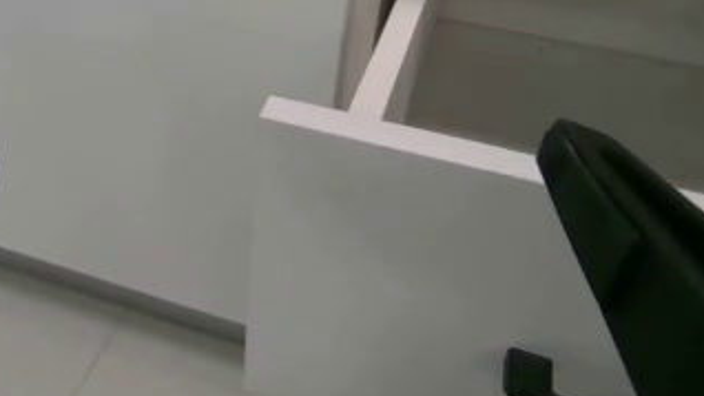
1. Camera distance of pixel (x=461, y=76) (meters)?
approx. 0.667 m
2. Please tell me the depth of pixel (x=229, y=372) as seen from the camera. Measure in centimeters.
approx. 80.2 cm
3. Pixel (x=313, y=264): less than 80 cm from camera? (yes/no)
yes
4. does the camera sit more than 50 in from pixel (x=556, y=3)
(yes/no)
no
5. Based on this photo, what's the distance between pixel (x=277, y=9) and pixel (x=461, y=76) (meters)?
approx. 0.214 m
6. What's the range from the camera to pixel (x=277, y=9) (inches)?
approx. 20.2 in
